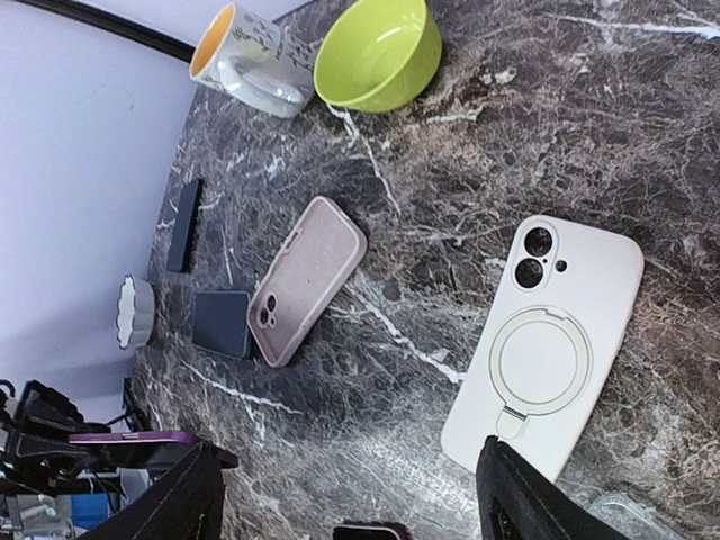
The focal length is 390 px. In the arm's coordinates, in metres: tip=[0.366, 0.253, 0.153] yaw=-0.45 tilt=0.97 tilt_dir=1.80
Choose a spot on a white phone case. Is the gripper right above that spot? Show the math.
White phone case: pixel (554, 334)
Where the gripper would land: (513, 409)
Error right in the picture ≈ 0.025 m
Error up in the picture ≈ 0.039 m
Picture right, in the arm's axes = (cos(yaw), sin(yaw)) = (cos(-0.45), sin(-0.45)) = (0.900, -0.435)
Picture up, in the arm's axes = (-sin(yaw), cos(yaw)) = (0.435, 0.900)
Move = error right * picture right + error up * picture up = 0.025 * (0.900, -0.435) + 0.039 * (0.435, 0.900) = (0.039, 0.024) m
New position = tip + move = (0.366, 0.253) + (0.039, 0.024) = (0.405, 0.277) m
Length of the move = sqrt(0.039^2 + 0.024^2) = 0.046 m
Lined up (within 0.02 m)? 0.046 >= 0.02, so no
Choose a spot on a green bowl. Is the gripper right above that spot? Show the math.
Green bowl: pixel (378, 56)
Where the gripper would land: (513, 409)
Error right in the picture ≈ -0.074 m
Error up in the picture ≈ 0.278 m
Picture right, in the arm's axes = (cos(yaw), sin(yaw)) = (cos(-0.45), sin(-0.45)) = (0.900, -0.435)
Picture up, in the arm's axes = (-sin(yaw), cos(yaw)) = (0.435, 0.900)
Move = error right * picture right + error up * picture up = -0.074 * (0.900, -0.435) + 0.278 * (0.435, 0.900) = (0.054, 0.282) m
New position = tip + move = (0.366, 0.253) + (0.054, 0.282) = (0.420, 0.535) m
Length of the move = sqrt(0.054^2 + 0.282^2) = 0.287 m
Lined up (within 0.02 m)? 0.287 >= 0.02, so no
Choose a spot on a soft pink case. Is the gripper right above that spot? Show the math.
Soft pink case: pixel (323, 248)
Where the gripper would land: (513, 409)
Error right in the picture ≈ -0.155 m
Error up in the picture ≈ 0.125 m
Picture right, in the arm's axes = (cos(yaw), sin(yaw)) = (cos(-0.45), sin(-0.45)) = (0.900, -0.435)
Picture up, in the arm's axes = (-sin(yaw), cos(yaw)) = (0.435, 0.900)
Move = error right * picture right + error up * picture up = -0.155 * (0.900, -0.435) + 0.125 * (0.435, 0.900) = (-0.085, 0.180) m
New position = tip + move = (0.366, 0.253) + (-0.085, 0.180) = (0.281, 0.433) m
Length of the move = sqrt((-0.085)^2 + 0.180^2) = 0.199 m
Lined up (within 0.02 m)? 0.199 >= 0.02, so no
